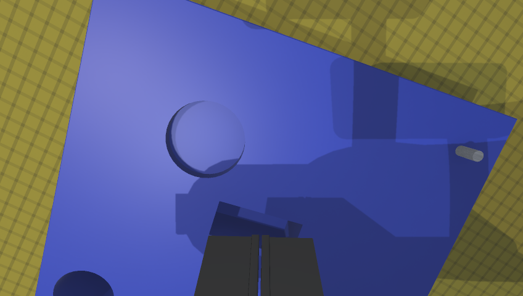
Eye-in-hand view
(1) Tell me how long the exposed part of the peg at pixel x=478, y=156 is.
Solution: approximately 11 millimetres
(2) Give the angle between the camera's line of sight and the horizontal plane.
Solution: approximately 77°
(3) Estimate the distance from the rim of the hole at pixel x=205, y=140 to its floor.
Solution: approximately 6 millimetres
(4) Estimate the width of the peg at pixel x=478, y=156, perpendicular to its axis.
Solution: approximately 5 millimetres
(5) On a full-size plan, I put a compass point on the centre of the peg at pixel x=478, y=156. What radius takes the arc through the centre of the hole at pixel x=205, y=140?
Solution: approximately 119 millimetres
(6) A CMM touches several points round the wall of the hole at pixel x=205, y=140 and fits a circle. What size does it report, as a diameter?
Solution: approximately 35 millimetres
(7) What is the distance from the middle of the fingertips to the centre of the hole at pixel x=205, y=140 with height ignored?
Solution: approximately 40 millimetres
